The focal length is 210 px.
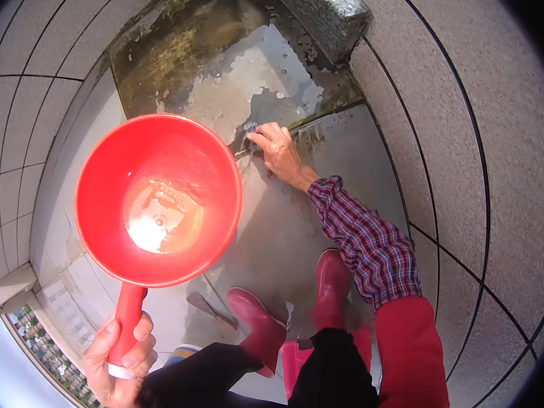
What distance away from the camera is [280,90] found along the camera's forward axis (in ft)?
1.389

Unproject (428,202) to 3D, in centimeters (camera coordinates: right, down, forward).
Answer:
(30.9, -0.5, 32.8)

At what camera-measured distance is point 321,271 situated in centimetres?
48.5

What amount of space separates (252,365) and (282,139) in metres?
0.487

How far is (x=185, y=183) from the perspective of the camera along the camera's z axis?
30.8 cm

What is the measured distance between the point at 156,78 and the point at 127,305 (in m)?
0.547

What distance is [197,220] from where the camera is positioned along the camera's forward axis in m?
0.314

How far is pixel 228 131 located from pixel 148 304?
2.124ft

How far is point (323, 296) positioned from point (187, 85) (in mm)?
615

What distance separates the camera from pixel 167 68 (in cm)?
41.9

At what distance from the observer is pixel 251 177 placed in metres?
0.485

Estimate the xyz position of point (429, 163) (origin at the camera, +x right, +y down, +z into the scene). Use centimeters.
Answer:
(27.1, -7.0, 28.0)

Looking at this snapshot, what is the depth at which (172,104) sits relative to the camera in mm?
449

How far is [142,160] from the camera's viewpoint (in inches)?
10.45

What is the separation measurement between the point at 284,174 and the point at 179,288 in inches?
19.47

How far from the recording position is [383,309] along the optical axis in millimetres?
197

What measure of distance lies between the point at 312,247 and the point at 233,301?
0.262 m

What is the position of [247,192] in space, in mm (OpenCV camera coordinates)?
(-57, -26, 497)
